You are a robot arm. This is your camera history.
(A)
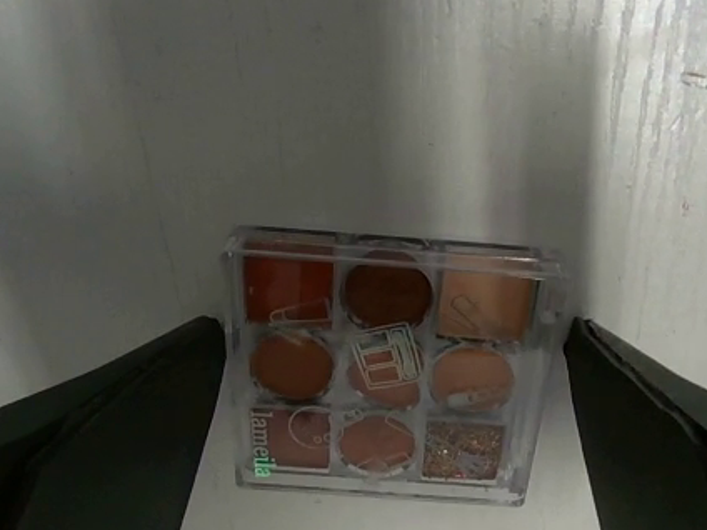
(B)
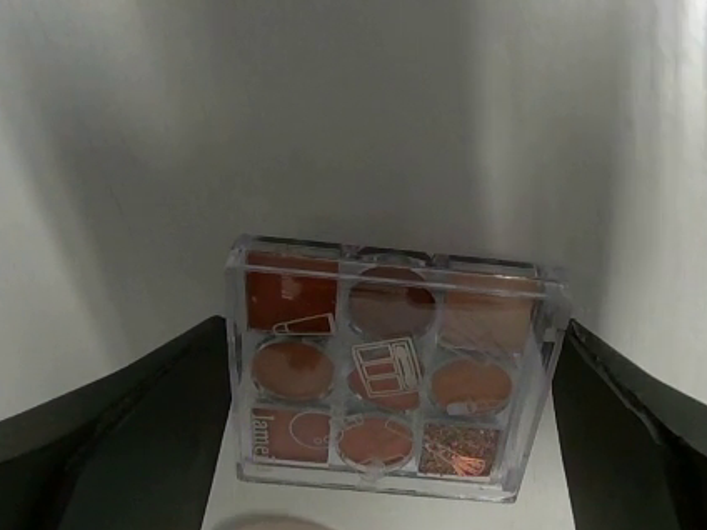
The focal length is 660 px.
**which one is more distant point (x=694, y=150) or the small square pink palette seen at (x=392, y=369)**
the small square pink palette seen at (x=392, y=369)

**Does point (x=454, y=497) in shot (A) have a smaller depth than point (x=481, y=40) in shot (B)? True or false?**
false

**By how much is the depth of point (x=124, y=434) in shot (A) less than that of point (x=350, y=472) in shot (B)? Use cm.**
5.6 centimetres

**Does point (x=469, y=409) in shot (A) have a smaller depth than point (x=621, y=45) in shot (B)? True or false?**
false

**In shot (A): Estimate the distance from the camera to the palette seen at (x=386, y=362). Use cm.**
14.4 centimetres

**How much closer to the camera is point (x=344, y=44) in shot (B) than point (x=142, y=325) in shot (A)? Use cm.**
3.4 centimetres

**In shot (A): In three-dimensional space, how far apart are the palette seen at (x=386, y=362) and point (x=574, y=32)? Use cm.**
7.8 centimetres

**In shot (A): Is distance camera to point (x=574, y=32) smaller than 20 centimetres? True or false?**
true

